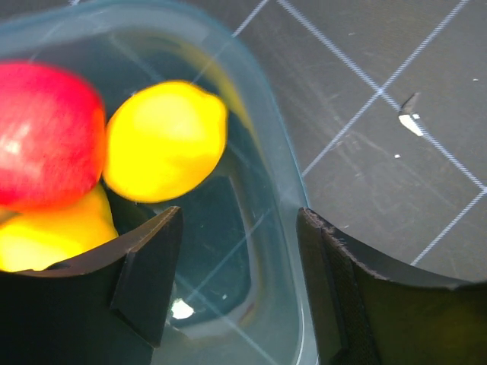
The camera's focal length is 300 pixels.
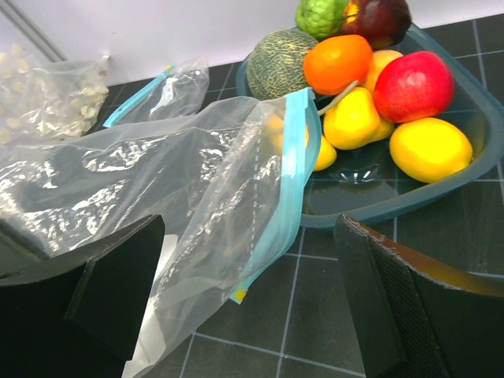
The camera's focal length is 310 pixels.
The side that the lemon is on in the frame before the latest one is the left.
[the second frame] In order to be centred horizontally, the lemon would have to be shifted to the left.
